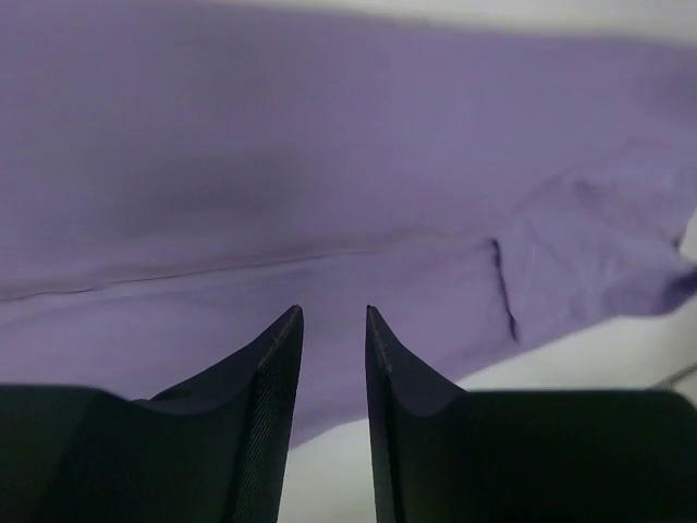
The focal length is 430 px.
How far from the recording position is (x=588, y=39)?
0.812 feet

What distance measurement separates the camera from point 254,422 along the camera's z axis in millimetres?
75

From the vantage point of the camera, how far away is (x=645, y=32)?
0.27m

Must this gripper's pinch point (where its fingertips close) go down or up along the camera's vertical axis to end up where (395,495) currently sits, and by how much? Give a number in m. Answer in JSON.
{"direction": "down", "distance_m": 0.019}

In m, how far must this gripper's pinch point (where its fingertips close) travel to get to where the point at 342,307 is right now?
0.08

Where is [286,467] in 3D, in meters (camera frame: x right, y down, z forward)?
(-0.037, 0.122, 0.257)

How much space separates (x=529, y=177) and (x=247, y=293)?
0.18m

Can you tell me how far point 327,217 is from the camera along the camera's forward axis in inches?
8.27

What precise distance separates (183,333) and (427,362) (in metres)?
0.16

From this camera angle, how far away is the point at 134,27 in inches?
5.84

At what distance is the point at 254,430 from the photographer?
75 mm

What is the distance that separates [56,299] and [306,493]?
0.627 feet

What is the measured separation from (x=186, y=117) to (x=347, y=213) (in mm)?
86

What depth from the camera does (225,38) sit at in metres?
0.16

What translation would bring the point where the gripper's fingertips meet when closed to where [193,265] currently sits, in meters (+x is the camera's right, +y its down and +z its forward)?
(-0.062, -0.017, 0.038)

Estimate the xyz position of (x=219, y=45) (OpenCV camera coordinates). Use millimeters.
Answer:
(-49, -84, 163)

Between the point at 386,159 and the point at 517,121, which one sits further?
the point at 517,121

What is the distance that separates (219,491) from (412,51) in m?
0.20

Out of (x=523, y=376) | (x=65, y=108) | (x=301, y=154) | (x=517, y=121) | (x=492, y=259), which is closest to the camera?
(x=65, y=108)

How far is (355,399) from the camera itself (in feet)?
0.86

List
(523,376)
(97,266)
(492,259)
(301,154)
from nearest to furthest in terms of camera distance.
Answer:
(97,266) → (301,154) → (492,259) → (523,376)

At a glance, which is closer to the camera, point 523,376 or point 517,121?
point 517,121

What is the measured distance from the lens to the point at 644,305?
1.140 feet

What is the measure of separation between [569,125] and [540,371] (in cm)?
19.8

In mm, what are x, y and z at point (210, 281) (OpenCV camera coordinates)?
(-62, 7, 193)

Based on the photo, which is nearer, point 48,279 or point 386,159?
point 48,279

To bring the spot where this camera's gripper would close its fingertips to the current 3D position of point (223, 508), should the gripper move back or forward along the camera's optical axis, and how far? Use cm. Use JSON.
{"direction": "back", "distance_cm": 8.2}
